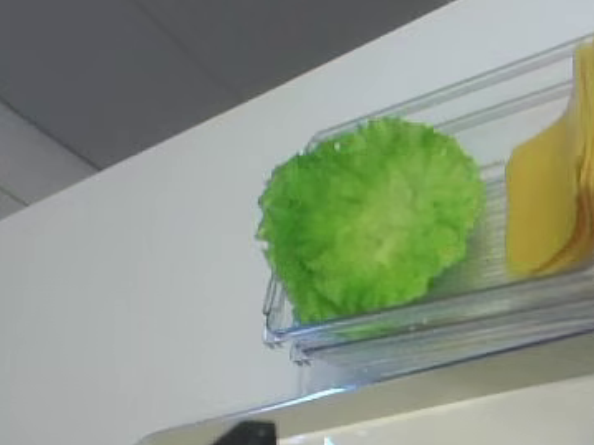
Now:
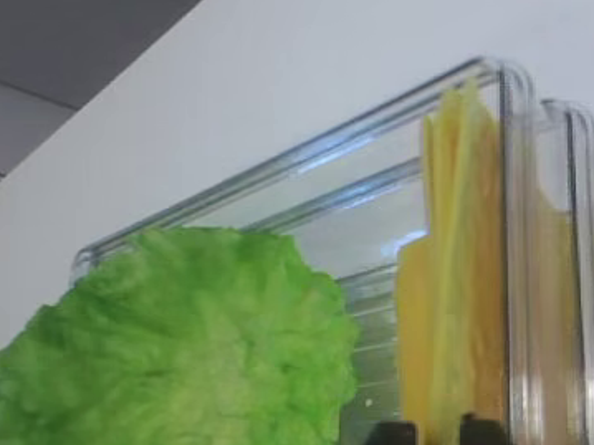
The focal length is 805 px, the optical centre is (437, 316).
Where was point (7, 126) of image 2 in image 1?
[33, 161]
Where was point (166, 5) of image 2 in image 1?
[217, 90]
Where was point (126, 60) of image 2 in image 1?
[160, 128]
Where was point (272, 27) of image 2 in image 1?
[406, 65]
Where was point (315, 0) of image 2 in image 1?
[441, 52]
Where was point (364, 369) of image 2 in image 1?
[482, 208]
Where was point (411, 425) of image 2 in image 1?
on the gripper
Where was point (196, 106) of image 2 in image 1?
[337, 106]
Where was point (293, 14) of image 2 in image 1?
[424, 58]
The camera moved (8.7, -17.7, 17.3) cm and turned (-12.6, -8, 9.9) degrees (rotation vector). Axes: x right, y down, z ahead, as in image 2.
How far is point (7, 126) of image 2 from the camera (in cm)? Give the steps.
Match in image 1: (33, 161)
Lens distortion: small
Corrected for the turn = (33, 161) rotated by (12.6, 8, -9.9) degrees = (111, 47)
Shift in x = 111 - 7 = 104 px
Pixels from centre = 111 - 437 = -326 px
Depth = (focal length · move right - pixels from centre · move ahead) / shift = (805 · 8.7 - (-326) · 17.3) / 104 = (7003.5 - (-5639.8)) / 104 = 12643.3 / 104 = 121.6 cm
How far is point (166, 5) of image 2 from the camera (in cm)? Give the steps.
Match in image 1: (217, 90)
Lens distortion: small
Corrected for the turn = (217, 90) rotated by (12.6, 8, -9.9) degrees = (268, -70)
Shift in x = 268 - 166 = 102 px
Pixels from centre = 268 - 437 = -169 px
Depth = (focal length · move right - pixels from centre · move ahead) / shift = (805 · 8.7 - (-169) · 17.3) / 102 = (7003.5 - (-2923.7)) / 102 = 9927.2 / 102 = 97.3 cm
